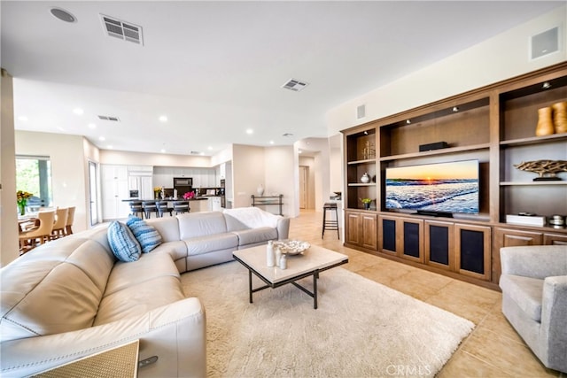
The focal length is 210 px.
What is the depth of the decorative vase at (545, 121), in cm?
213.1
